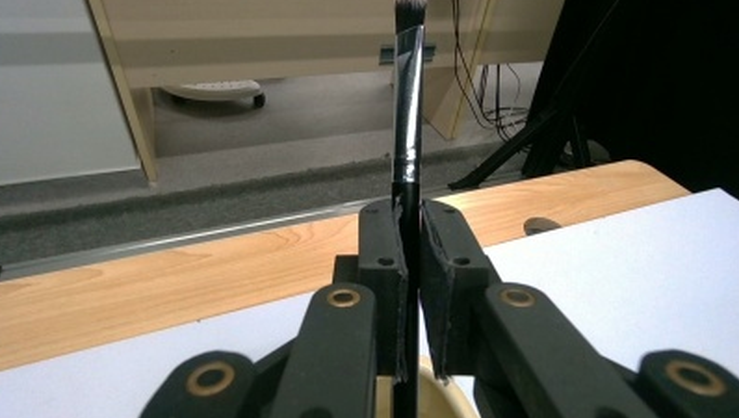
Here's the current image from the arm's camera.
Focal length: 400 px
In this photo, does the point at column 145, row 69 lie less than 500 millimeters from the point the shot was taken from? No.
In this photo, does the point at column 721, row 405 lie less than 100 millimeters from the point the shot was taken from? Yes.
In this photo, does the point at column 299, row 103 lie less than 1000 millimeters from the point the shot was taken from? No.
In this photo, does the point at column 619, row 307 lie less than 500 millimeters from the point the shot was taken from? Yes.
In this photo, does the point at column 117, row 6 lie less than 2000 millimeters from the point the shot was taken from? Yes.
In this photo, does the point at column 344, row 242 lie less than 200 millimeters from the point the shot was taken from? No.
